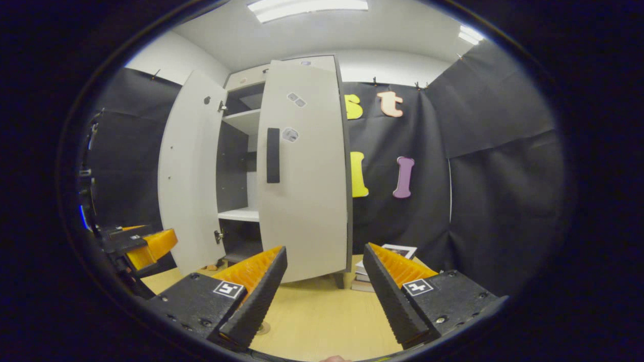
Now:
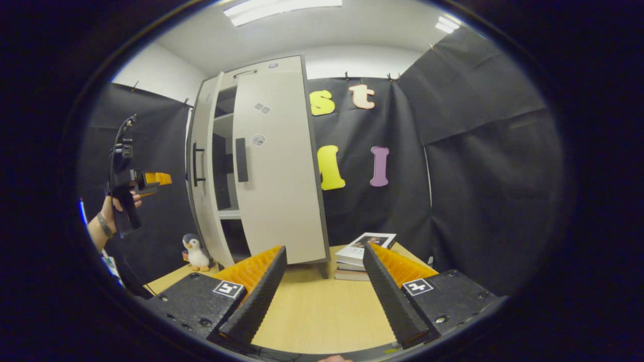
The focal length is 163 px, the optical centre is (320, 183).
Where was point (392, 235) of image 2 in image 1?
[413, 249]
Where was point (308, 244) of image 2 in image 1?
[330, 252]
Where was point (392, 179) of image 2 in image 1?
[415, 192]
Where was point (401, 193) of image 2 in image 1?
[422, 206]
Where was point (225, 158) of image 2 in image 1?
[247, 155]
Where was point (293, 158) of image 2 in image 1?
[325, 162]
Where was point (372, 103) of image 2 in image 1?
[400, 111]
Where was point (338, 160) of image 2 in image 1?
[363, 167]
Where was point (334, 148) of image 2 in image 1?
[360, 155]
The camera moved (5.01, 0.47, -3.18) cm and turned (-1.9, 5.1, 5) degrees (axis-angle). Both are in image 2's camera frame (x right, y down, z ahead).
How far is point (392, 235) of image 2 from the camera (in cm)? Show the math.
Same point in image 1: (413, 249)
Lens distortion: too large to triangulate
Depth ≈ 68.2 cm
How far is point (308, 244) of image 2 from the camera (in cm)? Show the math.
Same point in image 1: (330, 252)
Lens distortion: too large to triangulate
Depth ≈ 51.6 cm
